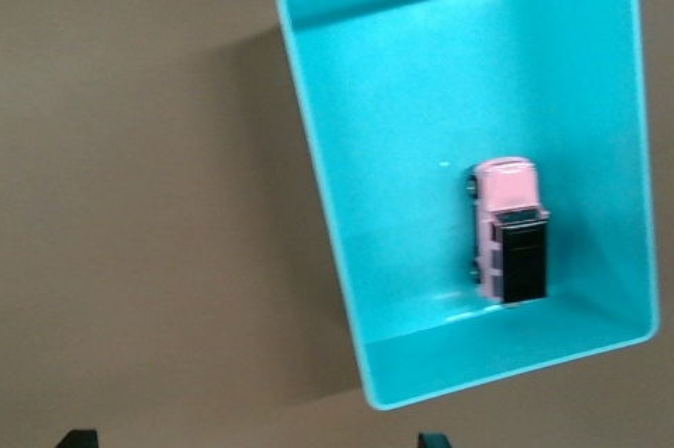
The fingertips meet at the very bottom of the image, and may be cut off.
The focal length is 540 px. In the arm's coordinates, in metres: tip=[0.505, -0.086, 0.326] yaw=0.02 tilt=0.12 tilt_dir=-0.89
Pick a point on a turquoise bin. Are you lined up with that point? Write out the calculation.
Turquoise bin: pixel (443, 58)
Spot straight below the gripper: (254, 237)
Error right in the picture ~ 0.166 m
Error up in the picture ~ 0.153 m
Picture right, in the arm's axes = (cos(yaw), sin(yaw)) = (cos(0.02), sin(0.02)) = (1.000, 0.020)
Picture up, in the arm's axes = (-sin(yaw), cos(yaw)) = (-0.020, 1.000)
Move = error right * picture right + error up * picture up = 0.166 * (1.000, 0.020) + 0.153 * (-0.020, 1.000) = (0.163, 0.156) m
Target = tip + move = (0.505, -0.086) + (0.163, 0.156) = (0.668, 0.070) m
Length of the move = sqrt(0.163**2 + 0.156**2) = 0.226 m
Lined up (within 0.02 m)? 0.226 >= 0.02, so no
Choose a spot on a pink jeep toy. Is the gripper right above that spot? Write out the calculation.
Pink jeep toy: pixel (509, 268)
Spot straight below the gripper: (254, 237)
Error right in the picture ~ 0.221 m
Error up in the picture ~ -0.026 m
Picture right, in the arm's axes = (cos(yaw), sin(yaw)) = (cos(0.02), sin(0.02)) = (1.000, 0.020)
Picture up, in the arm's axes = (-sin(yaw), cos(yaw)) = (-0.020, 1.000)
Move = error right * picture right + error up * picture up = 0.221 * (1.000, 0.020) + (-0.026) * (-0.020, 1.000) = (0.222, -0.022) m
Target = tip + move = (0.505, -0.086) + (0.222, -0.022) = (0.727, -0.108) m
Length of the move = sqrt(0.222**2 + (-0.022)**2) = 0.223 m
Lined up (within 0.02 m)? 0.223 >= 0.02, so no
